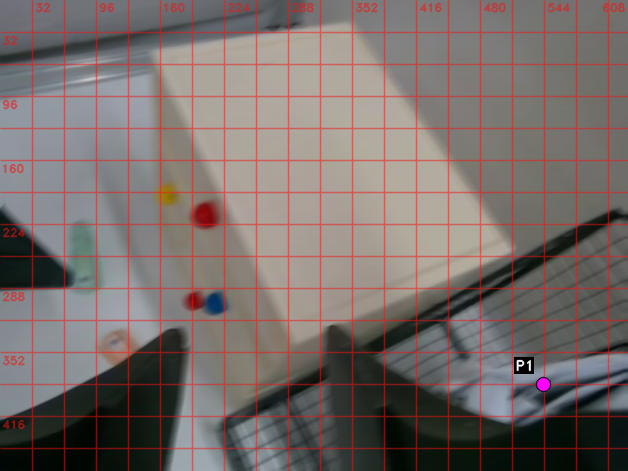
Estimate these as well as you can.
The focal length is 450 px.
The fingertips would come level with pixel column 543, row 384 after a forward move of 3 cm.
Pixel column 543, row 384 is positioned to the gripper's right.
